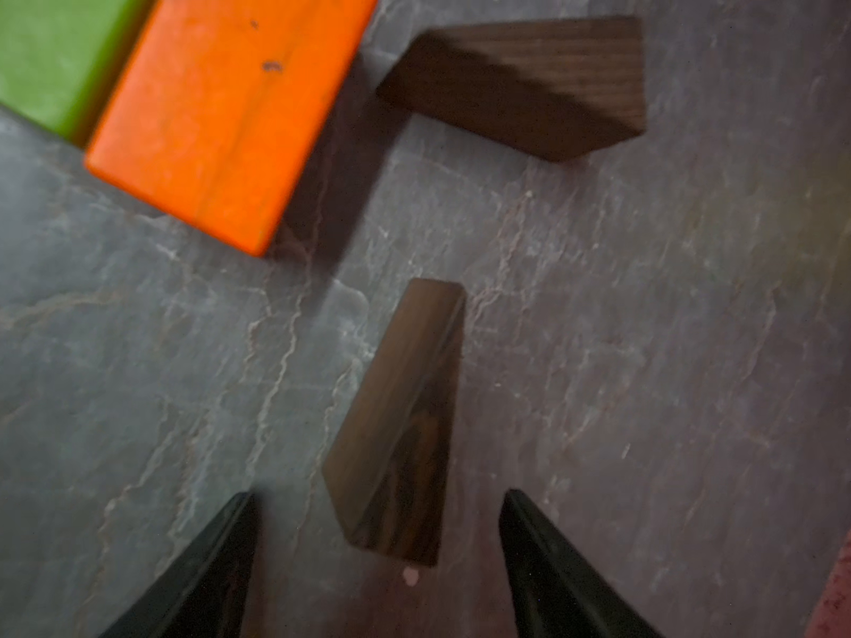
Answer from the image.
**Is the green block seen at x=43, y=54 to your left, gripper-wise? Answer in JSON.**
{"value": true}

